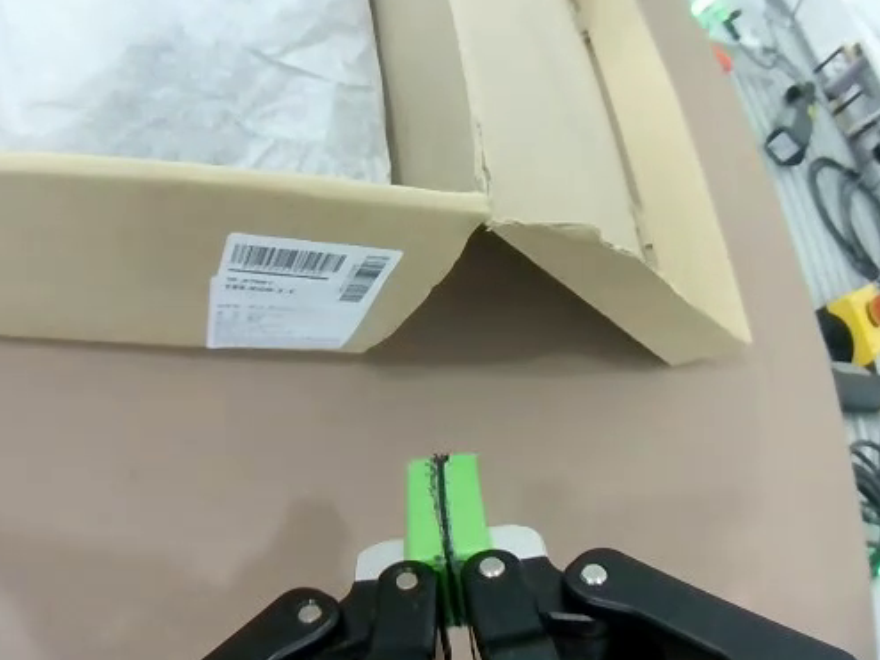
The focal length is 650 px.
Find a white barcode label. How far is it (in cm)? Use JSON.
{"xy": [283, 292], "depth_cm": 19.3}
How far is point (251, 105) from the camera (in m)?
0.195
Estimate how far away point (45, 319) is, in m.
0.201
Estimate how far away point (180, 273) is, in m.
0.177
